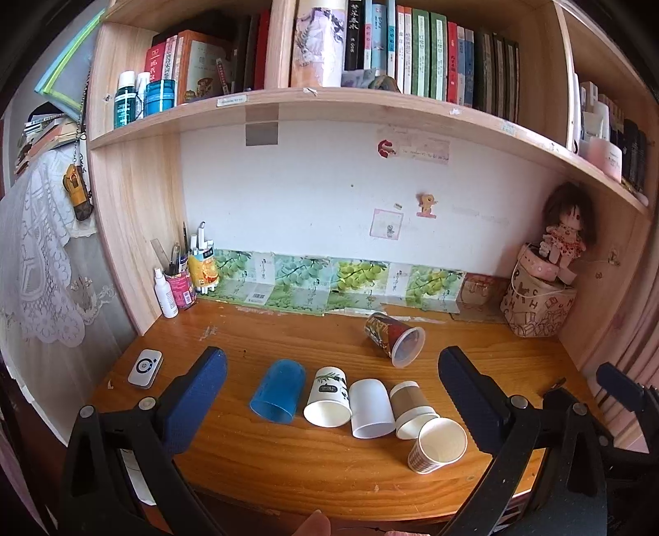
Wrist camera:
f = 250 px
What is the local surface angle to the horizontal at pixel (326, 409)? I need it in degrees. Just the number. 84
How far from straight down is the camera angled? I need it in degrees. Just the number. 61
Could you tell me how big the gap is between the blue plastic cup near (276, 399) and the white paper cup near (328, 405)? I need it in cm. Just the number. 1.2
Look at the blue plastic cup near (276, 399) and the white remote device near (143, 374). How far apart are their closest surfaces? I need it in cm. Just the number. 21.5
